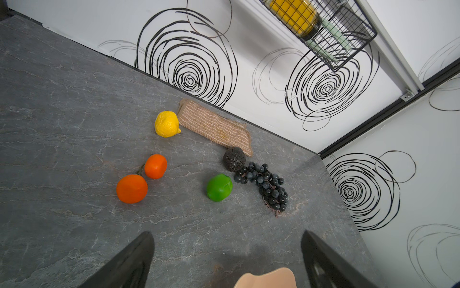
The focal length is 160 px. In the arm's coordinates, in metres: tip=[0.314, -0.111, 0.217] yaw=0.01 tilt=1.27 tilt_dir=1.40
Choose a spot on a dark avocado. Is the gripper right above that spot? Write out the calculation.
Dark avocado: at (233, 159)
Where the gripper would land: (148, 281)
Error right in the picture ≈ 0.119 m
Error up in the picture ≈ 0.222 m
Picture right, in the arm's axes = (cos(yaw), sin(yaw)) = (cos(0.01), sin(0.01)) = (1.000, 0.010)
Picture up, in the arm's axes = (-sin(yaw), cos(yaw)) = (-0.010, 1.000)
Move = error right × picture right + error up × picture up = 0.119 × (1.000, 0.010) + 0.222 × (-0.010, 1.000) = (0.117, 0.223) m
Goal = tip + move = (0.314, -0.111) + (0.117, 0.223) = (0.431, 0.112) m
Length of the move = √(0.117² + 0.223²) = 0.252 m
Lined up (within 0.02 m)? 0.252 ≥ 0.02, so no
